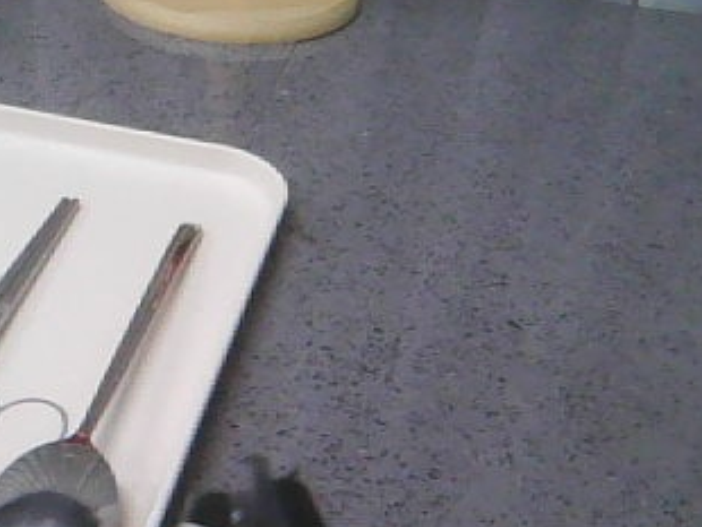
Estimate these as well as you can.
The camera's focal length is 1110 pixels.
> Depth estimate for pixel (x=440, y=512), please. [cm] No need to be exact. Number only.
32
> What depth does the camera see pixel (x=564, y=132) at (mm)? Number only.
545
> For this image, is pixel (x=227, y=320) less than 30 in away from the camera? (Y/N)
Y
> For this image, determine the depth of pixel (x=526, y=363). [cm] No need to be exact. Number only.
39
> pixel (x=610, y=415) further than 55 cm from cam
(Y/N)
N
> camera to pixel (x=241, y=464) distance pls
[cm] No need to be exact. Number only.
33
